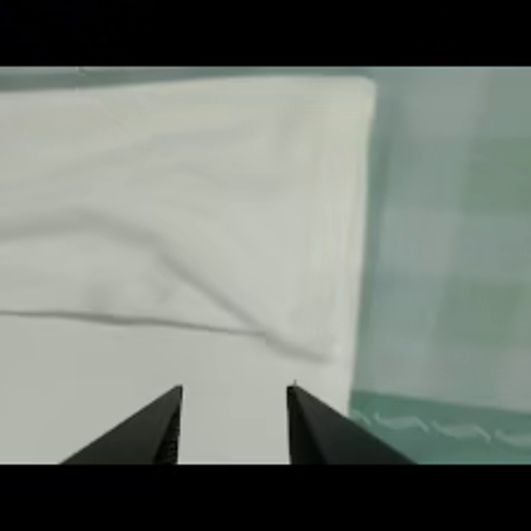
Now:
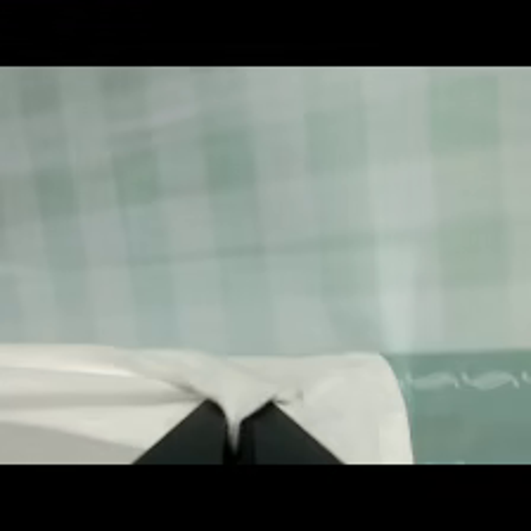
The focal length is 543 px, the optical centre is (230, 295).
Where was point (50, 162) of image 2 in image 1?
out of view
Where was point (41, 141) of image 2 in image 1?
out of view
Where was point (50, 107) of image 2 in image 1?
out of view
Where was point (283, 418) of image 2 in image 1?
on the gripper
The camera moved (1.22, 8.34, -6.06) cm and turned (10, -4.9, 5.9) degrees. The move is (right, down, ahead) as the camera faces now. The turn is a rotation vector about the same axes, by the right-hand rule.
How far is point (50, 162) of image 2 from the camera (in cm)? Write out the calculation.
Same point in image 1: out of view, so can't triangulate
Depth by eye ≈ 45.9 cm
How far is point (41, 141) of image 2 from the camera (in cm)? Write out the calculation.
Same point in image 1: out of view, so can't triangulate
Depth by eye ≈ 45.8 cm
